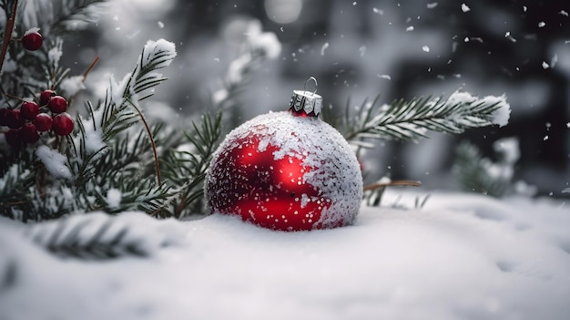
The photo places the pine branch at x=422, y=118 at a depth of 32.5 centimeters.
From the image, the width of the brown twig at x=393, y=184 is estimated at 0.3 centimeters.
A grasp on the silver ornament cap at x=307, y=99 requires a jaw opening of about 1.5 centimeters.
